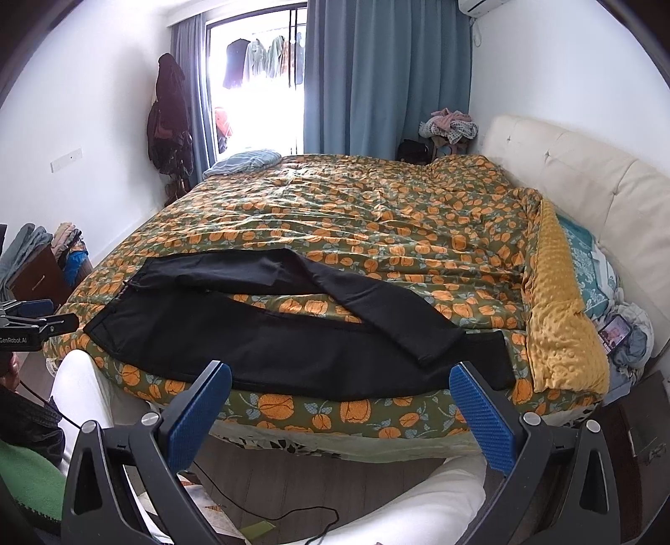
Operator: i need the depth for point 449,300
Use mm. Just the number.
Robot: 533
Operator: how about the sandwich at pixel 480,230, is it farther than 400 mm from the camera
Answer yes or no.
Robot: Not in frame.
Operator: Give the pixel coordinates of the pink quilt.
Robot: Not visible.
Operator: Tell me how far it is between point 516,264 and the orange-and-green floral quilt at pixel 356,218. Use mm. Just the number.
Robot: 570
